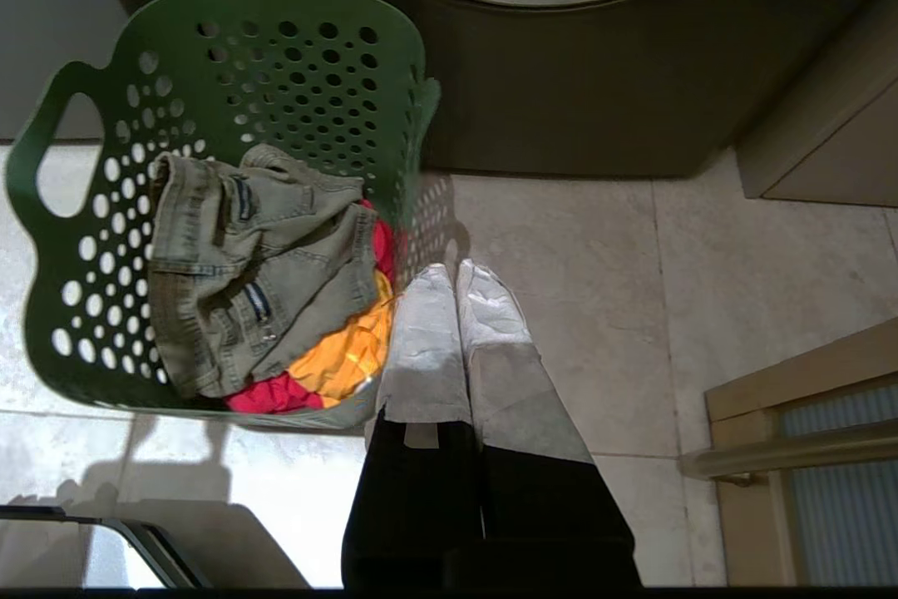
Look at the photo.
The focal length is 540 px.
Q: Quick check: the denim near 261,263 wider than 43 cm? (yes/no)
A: no
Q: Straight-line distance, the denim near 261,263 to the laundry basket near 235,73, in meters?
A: 0.205 m
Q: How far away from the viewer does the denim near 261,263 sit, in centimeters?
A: 59.2 cm
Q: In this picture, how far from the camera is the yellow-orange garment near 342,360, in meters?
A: 0.600 m
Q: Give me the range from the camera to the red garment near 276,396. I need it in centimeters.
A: 62.9 cm
